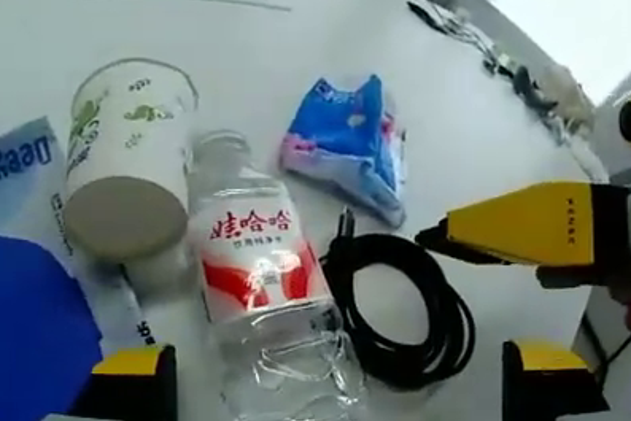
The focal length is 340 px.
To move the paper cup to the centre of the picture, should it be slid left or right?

right

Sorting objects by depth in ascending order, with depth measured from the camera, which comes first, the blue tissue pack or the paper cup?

the paper cup

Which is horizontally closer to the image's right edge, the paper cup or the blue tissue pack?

the blue tissue pack

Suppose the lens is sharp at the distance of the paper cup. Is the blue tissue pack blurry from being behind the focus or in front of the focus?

behind the focus

